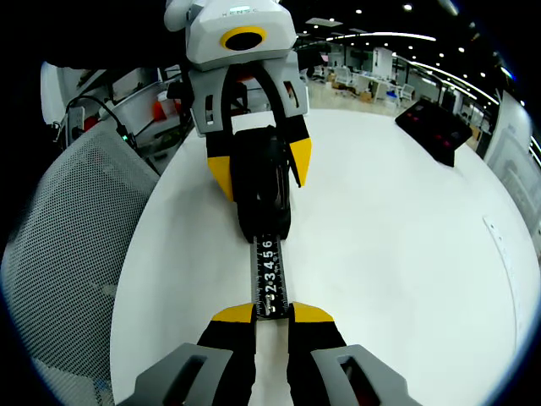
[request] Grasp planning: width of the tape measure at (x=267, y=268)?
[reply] The width of the tape measure at (x=267, y=268) is 24 millimetres.
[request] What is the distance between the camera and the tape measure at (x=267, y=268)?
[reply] The tape measure at (x=267, y=268) appears at a camera distance of 138 millimetres.
